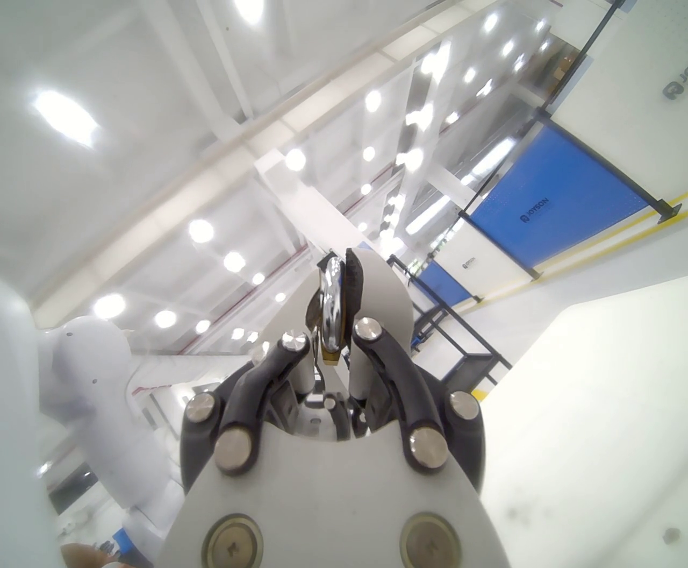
### Work out whether the spot at x=549, y=12 or the lock seen at x=329, y=302 is the more distant one.
the spot at x=549, y=12

### distance from camera to the spot at x=360, y=198?
4.72 m

### Which has the lower depth value, the spot at x=408, y=118 or the spot at x=205, y=220?
the spot at x=205, y=220

